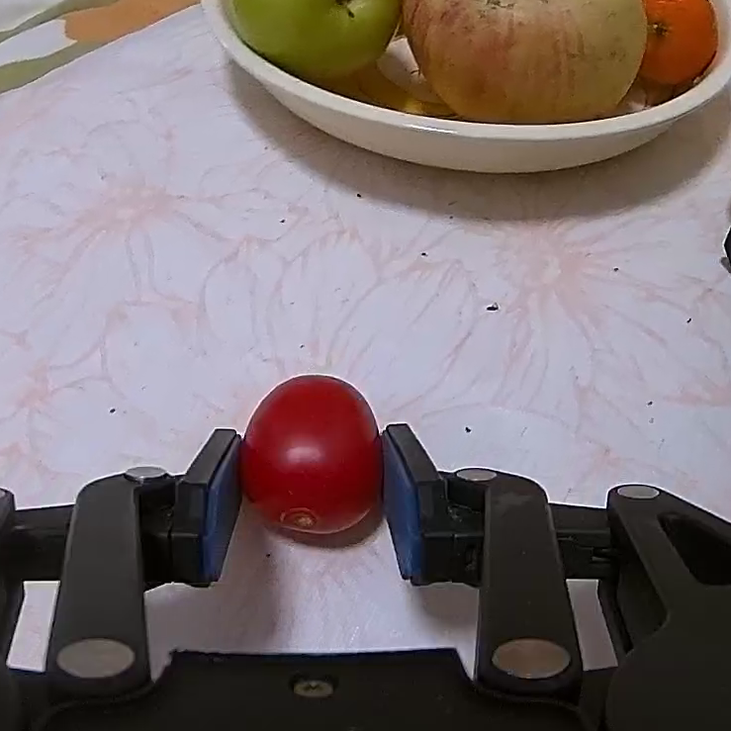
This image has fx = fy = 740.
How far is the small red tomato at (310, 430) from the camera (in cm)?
15.0
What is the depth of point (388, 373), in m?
0.18
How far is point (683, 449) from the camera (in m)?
0.16
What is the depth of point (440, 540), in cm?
10.5
